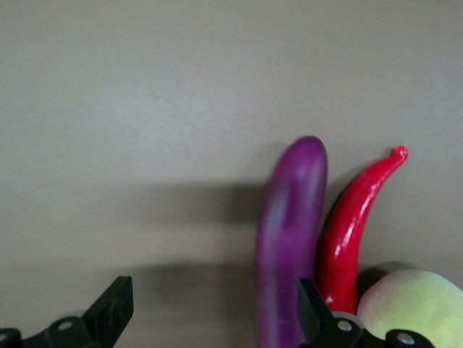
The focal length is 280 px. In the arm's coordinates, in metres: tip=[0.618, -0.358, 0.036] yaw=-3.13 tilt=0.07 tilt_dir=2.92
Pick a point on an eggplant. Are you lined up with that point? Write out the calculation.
Eggplant: pixel (289, 246)
Going straight down, the gripper lands at: (216, 254)
Offset right in the picture ≈ 0.047 m
Offset up in the picture ≈ 0.016 m
Picture right, in the arm's axes = (cos(yaw), sin(yaw)) = (cos(-3.13), sin(-3.13)) = (-1.000, -0.012)
Picture up, in the arm's axes = (-sin(yaw), cos(yaw)) = (0.012, -1.000)
Move = offset right × picture right + offset up × picture up = 0.047 × (-1.000, -0.012) + 0.016 × (0.012, -1.000) = (-0.047, -0.017) m
Target = tip + move = (0.618, -0.358) + (-0.047, -0.017) = (0.571, -0.375) m
Length of the move = √((-0.047)² + (-0.017)²) = 0.050 m
Lined up (within 0.02 m)? 0.050 ≥ 0.02, so no
